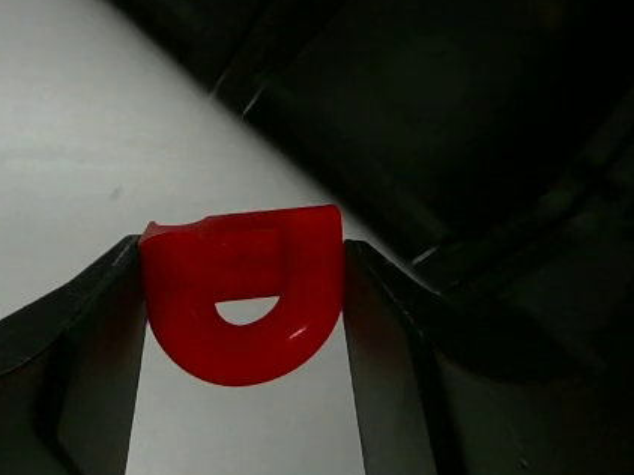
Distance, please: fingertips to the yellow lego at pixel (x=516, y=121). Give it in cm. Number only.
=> No yellow lego visible.
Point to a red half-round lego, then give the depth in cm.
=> (x=245, y=292), 13.8 centimeters
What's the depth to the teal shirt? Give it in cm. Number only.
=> Teal shirt not found.
